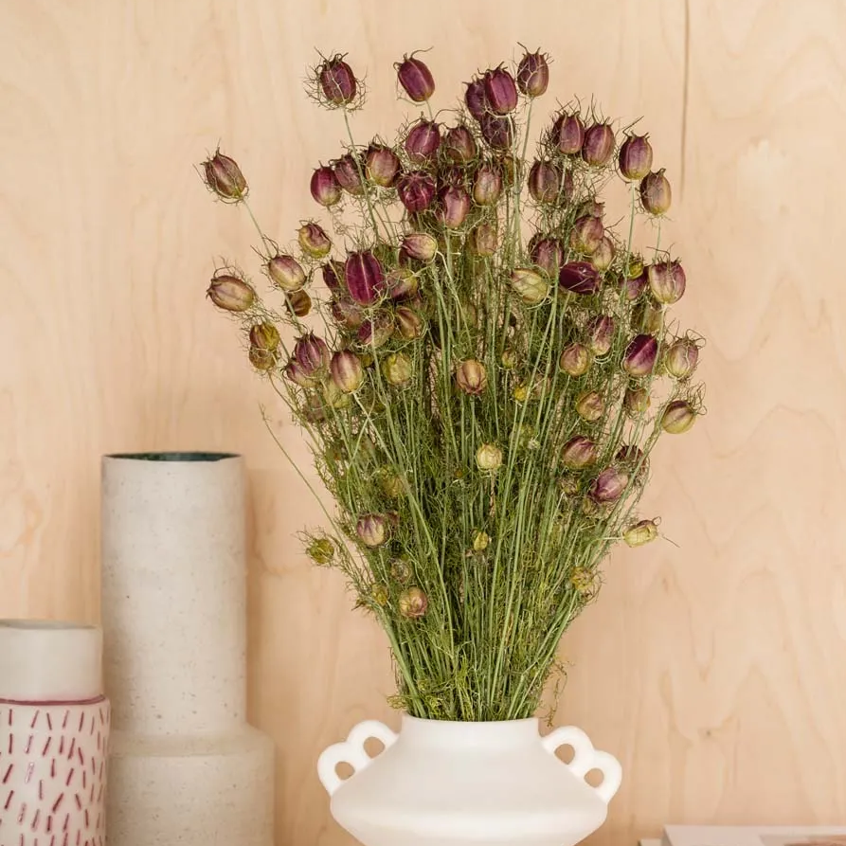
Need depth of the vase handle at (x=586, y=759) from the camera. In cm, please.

157 cm

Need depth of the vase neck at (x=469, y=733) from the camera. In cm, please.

150 cm

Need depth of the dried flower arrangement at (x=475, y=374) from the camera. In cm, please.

145 cm

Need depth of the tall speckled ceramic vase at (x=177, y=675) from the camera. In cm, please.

170 cm

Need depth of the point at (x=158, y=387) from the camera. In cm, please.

185 cm

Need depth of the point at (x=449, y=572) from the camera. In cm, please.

152 cm

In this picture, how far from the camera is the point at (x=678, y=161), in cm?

182 cm

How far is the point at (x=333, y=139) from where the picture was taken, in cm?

183 cm

